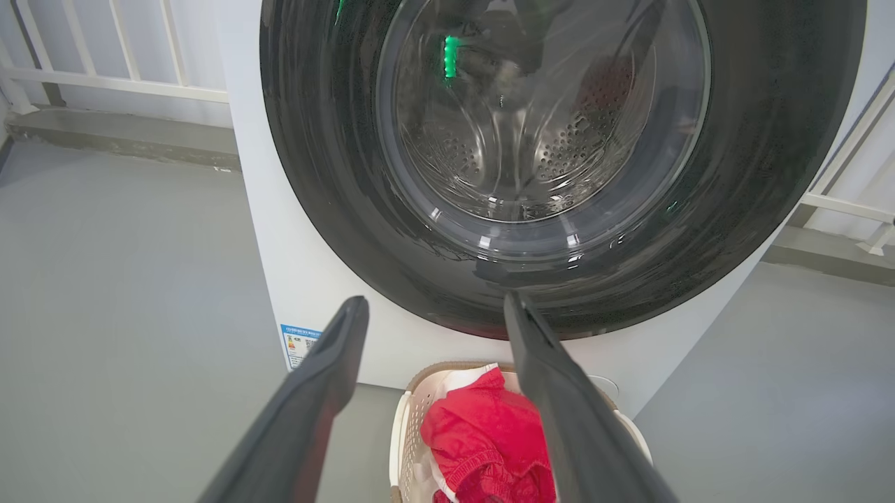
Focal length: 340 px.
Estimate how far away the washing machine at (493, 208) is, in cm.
32.8
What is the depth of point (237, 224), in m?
0.881
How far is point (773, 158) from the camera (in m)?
0.266
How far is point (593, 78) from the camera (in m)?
0.300
